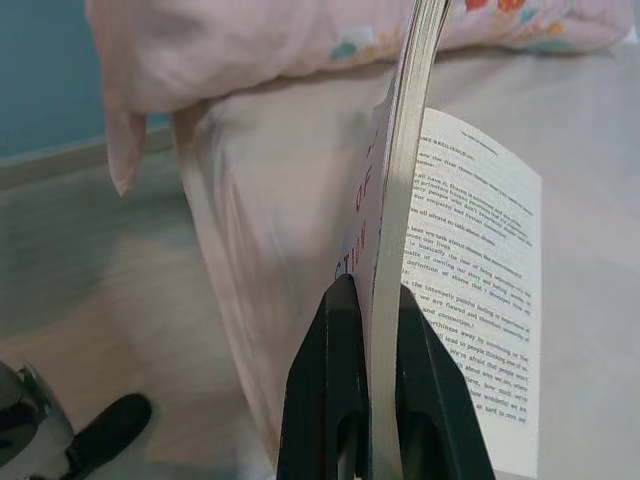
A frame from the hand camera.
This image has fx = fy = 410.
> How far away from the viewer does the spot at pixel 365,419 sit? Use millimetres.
67 mm
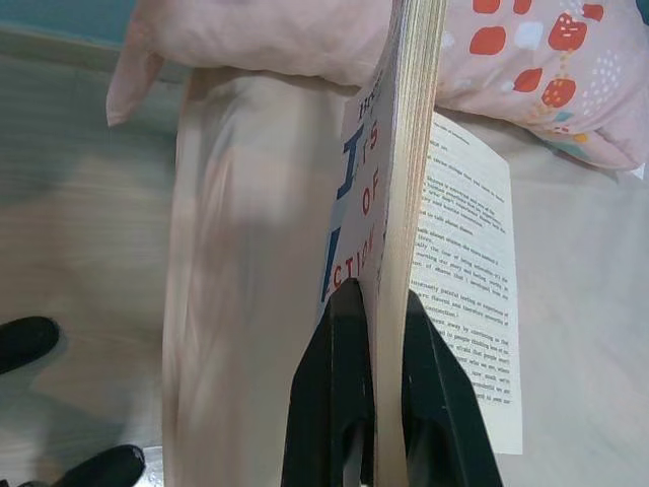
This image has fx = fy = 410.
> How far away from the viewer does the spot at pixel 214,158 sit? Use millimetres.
337 mm
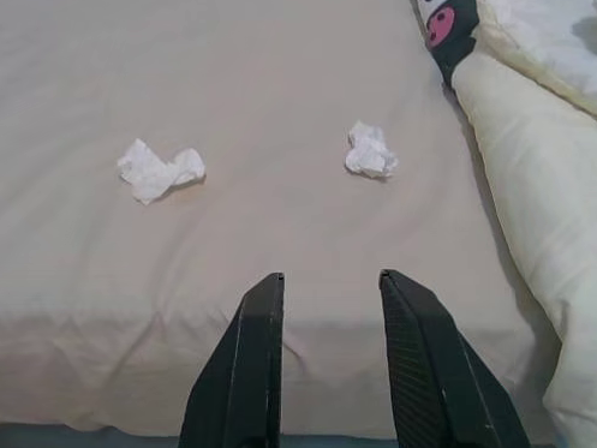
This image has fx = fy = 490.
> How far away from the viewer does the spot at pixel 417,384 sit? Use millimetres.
81 mm
